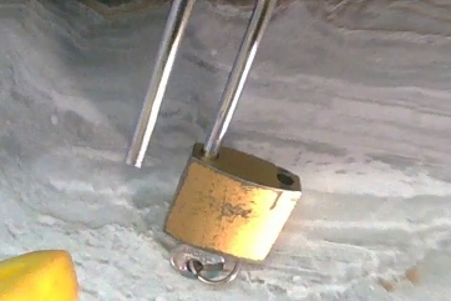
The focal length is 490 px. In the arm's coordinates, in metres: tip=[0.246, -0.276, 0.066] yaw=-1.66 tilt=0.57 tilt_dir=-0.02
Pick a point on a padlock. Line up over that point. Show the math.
Padlock: pixel (229, 205)
Where the gripper would land: (275, 240)
Gap right in the image ≈ -0.012 m
Gap up in the image ≈ 0.010 m
Image right, in the arm's axes = (cos(yaw), sin(yaw)) = (cos(-1.66), sin(-1.66)) = (-0.089, -0.996)
Image up, in the arm's axes = (-sin(yaw), cos(yaw)) = (0.996, -0.089)
Move = gap right × image right + gap up × image up = -0.012 × (-0.089, -0.996) + 0.010 × (0.996, -0.089) = (0.011, 0.011) m
New position = tip + move = (0.246, -0.276) + (0.011, 0.011) = (0.257, -0.265) m
Distance to move = √(0.011² + 0.011²) = 0.016 m
Lined up before moving (within 0.02 m)? 0.016 < 0.02, so yes
